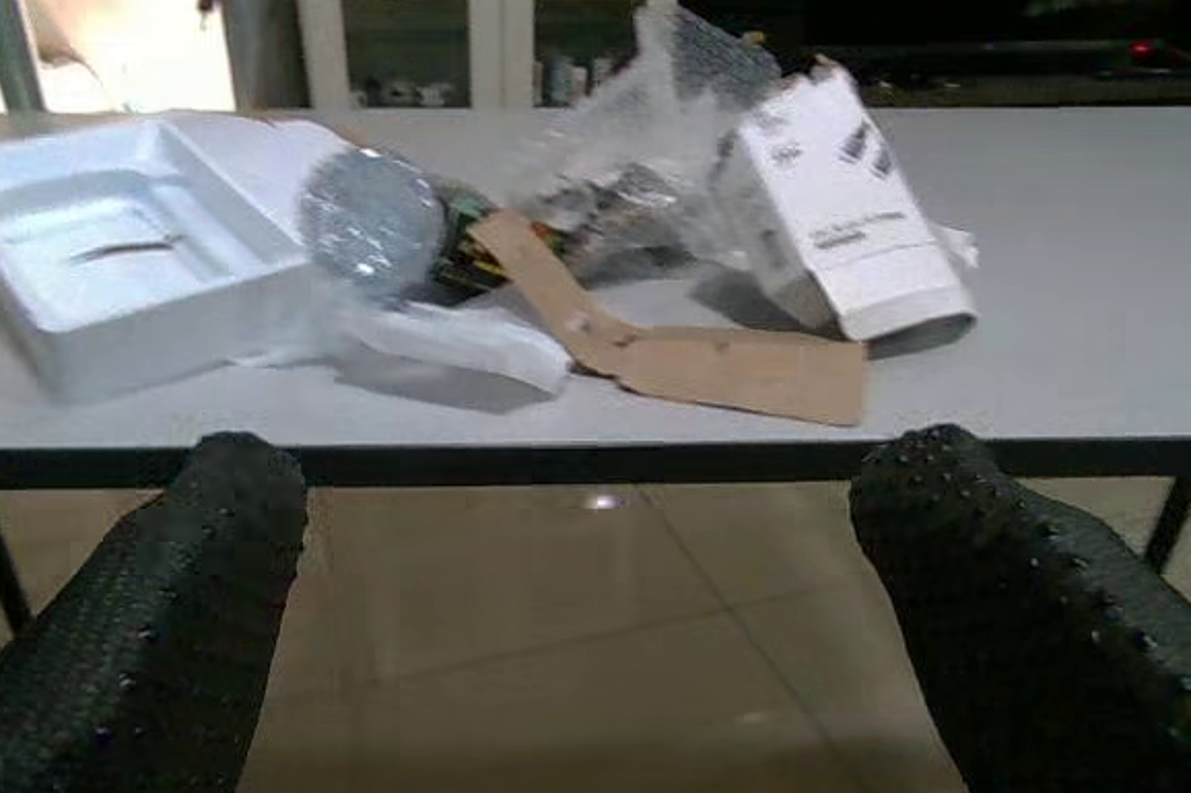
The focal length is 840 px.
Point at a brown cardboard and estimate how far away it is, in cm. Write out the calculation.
Location: (775, 373)
Edges: (509, 277), (862, 412)
Apparent size = √((862 − 509)² + (412 − 277)²) = 378 px
Actual size ≈ 13.3 cm
Depth = focal length × actual size / apparent size = 840 × 13.3 / 378 = 29.6 cm
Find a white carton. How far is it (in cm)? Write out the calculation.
Location: (835, 239)
Edges: (755, 111), (879, 336)
Apparent size = √((879 − 755)² + (336 − 111)²) = 257 px
Actual size ≈ 10.5 cm
Depth = focal length × actual size / apparent size = 840 × 10.5 / 257 = 34.3 cm
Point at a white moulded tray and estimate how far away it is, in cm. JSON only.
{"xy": [141, 270], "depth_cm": 33.9}
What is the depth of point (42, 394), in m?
0.285
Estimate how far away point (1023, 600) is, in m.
0.073
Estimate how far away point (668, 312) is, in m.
0.351
